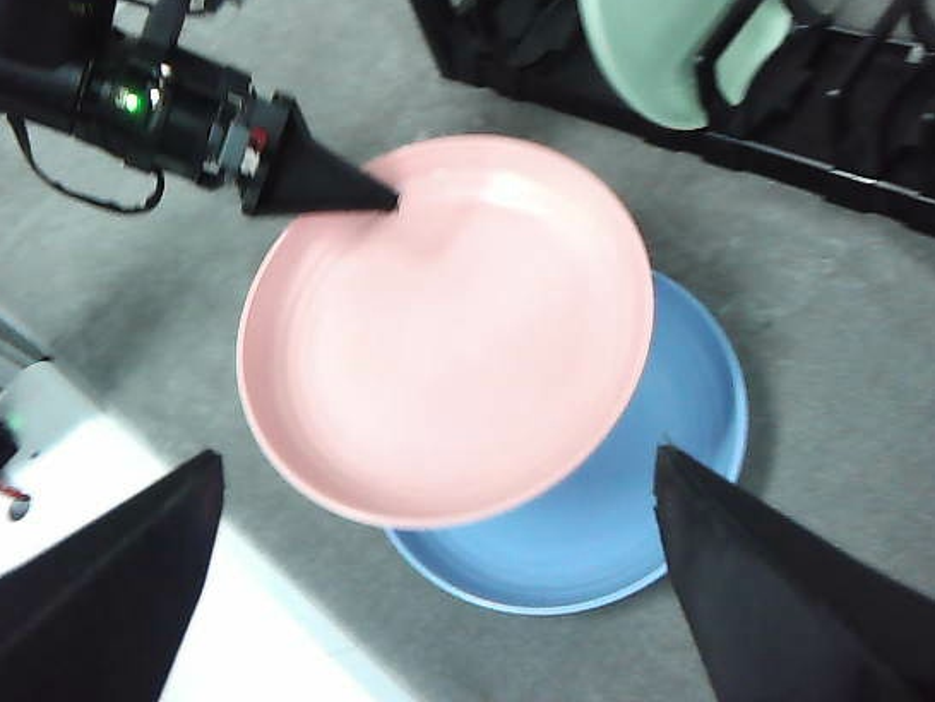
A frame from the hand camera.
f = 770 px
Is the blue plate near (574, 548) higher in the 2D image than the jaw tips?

no

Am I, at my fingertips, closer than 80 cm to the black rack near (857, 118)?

yes

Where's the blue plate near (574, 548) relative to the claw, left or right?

right

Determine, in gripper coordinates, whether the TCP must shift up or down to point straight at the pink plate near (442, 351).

down

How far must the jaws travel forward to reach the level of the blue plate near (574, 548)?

20.1 cm

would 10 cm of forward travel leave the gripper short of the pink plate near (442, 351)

yes

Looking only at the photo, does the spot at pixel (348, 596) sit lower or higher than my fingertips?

lower

